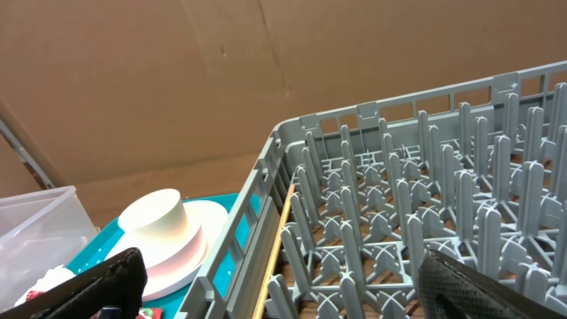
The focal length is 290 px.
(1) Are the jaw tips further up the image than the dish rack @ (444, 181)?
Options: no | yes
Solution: no
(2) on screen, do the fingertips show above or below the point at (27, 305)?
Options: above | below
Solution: above
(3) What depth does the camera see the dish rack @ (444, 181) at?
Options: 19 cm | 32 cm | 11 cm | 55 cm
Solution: 32 cm
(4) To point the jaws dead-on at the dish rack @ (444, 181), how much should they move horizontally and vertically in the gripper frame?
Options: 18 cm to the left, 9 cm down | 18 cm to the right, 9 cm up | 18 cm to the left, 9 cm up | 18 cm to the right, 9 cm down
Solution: 18 cm to the right, 9 cm down
